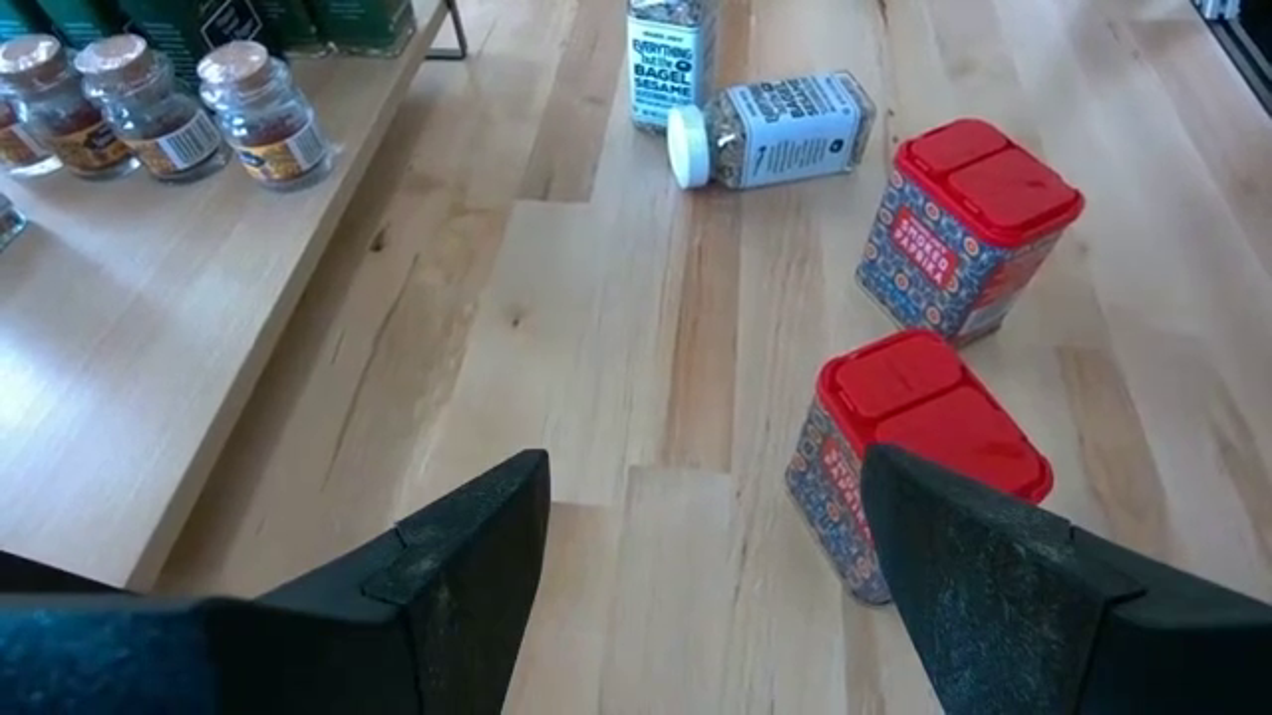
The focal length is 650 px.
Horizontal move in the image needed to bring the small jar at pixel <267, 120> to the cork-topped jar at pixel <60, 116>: left.
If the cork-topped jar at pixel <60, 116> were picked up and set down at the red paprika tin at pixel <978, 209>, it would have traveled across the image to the right.
